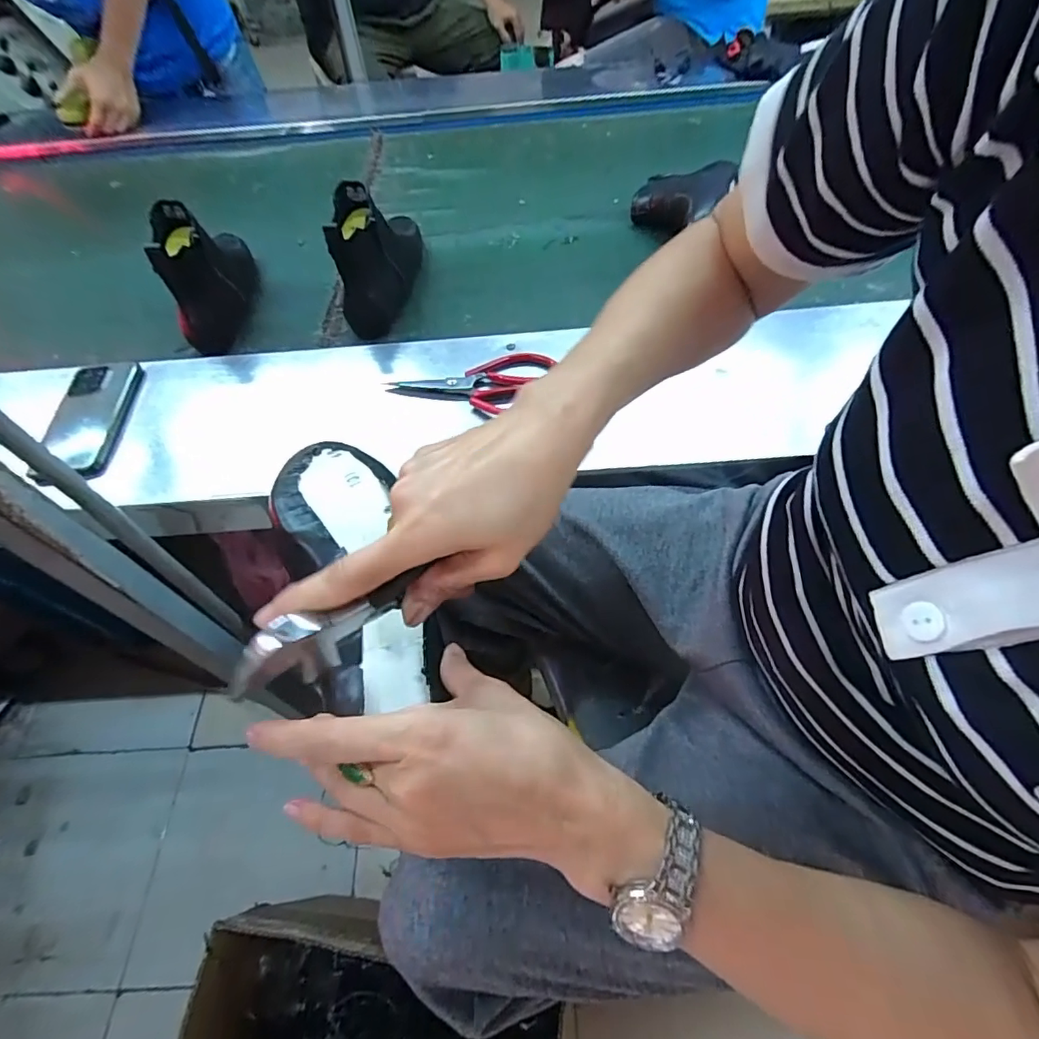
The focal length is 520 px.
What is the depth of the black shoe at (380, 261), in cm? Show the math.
Opposite edges: (344, 180), (383, 338)
Real span across the line of sight ~ 22.3 cm
Span in pixels = sqrt((383 - 344)**2 + (338 - 180)**2) = 163 px
Distance from the camera = focal length * real span / span in pixels = 520 * 22.3 / 163 = 71.1 cm
